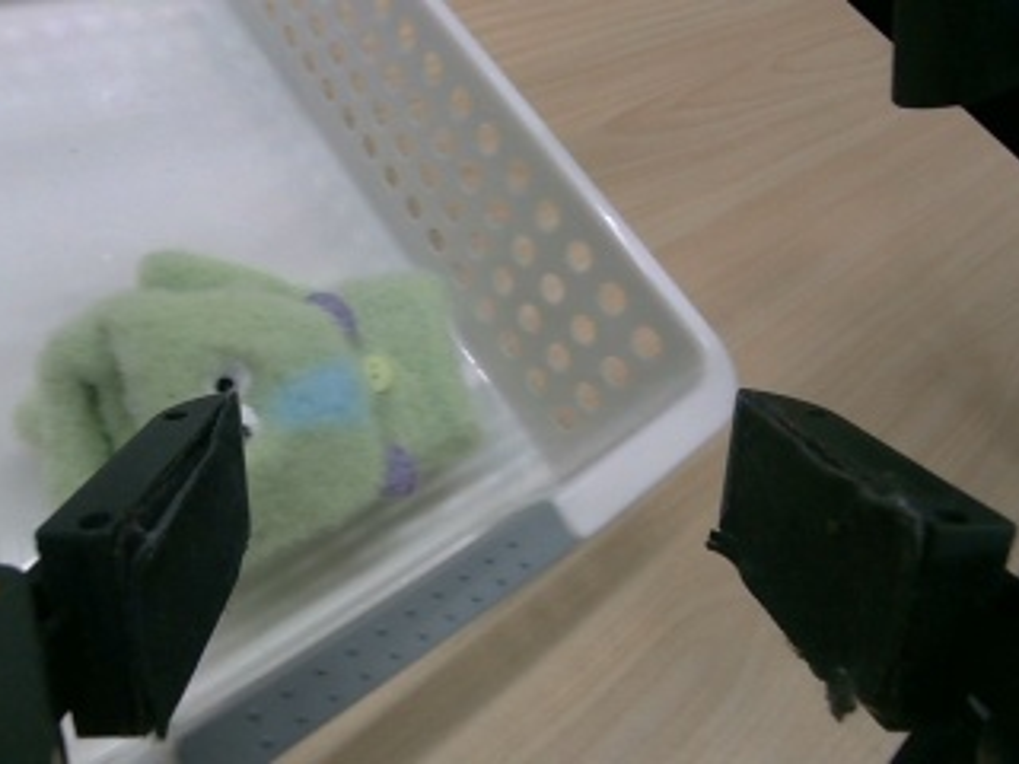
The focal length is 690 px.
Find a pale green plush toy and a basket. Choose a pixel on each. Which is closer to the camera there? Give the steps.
Pale green plush toy: at (332, 358), depth ≈ 17.6 cm
Basket: at (7, 144), depth ≈ 23.5 cm
Depths: 17.6 < 23.5
Answer: pale green plush toy
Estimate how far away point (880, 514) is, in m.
0.067
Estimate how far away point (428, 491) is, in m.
0.218
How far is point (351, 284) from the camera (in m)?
0.203
